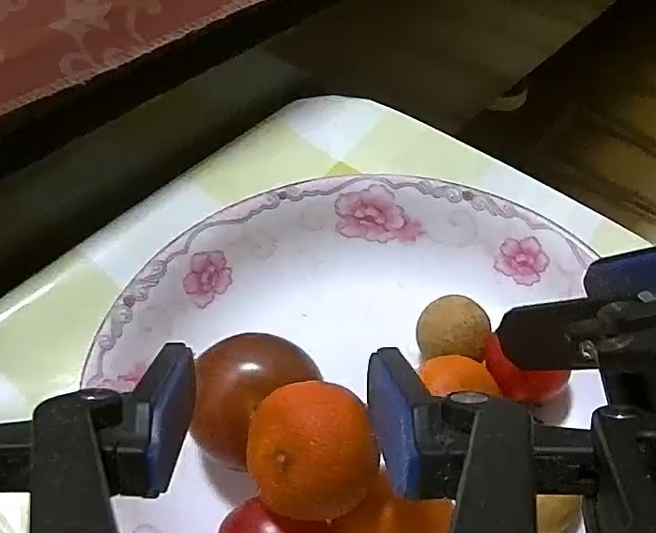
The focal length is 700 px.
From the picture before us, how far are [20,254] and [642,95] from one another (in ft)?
2.793

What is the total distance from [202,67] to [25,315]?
133mm

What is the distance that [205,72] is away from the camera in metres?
0.279

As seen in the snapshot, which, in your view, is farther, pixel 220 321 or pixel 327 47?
pixel 327 47

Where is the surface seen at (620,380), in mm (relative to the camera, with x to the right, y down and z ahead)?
(59, 24, 131)

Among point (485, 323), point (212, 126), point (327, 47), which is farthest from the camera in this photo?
point (327, 47)

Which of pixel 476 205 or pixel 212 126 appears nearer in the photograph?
pixel 476 205

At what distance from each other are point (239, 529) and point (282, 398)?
0.122ft

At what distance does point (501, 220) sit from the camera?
24.9 centimetres

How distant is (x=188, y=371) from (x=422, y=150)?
0.203 m

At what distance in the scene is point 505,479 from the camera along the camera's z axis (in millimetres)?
82

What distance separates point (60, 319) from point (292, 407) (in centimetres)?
11.4

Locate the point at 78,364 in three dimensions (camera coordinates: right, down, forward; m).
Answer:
(-0.087, 0.036, 0.234)

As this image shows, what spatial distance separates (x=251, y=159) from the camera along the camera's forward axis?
29.8cm

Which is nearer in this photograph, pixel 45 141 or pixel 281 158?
pixel 45 141

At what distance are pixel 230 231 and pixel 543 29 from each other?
1.368 feet

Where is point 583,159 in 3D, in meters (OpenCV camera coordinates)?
(0.297, -0.118, 0.766)

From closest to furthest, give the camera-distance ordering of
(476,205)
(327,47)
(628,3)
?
1. (476,205)
2. (327,47)
3. (628,3)

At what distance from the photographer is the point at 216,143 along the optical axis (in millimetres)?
306

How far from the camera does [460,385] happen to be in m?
0.201

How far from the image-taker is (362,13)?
34.3 cm

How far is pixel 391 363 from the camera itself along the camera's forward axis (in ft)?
0.451

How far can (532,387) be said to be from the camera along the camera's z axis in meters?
0.209
